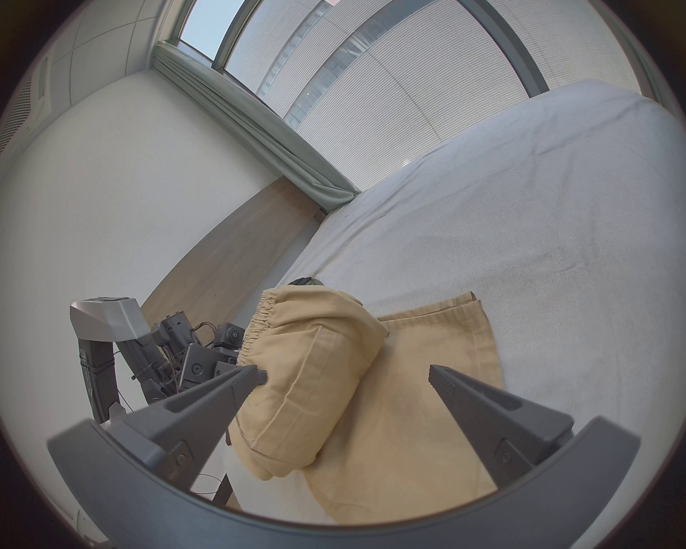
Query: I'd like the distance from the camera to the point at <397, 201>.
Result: 599 mm
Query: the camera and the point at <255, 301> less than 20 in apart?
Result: no
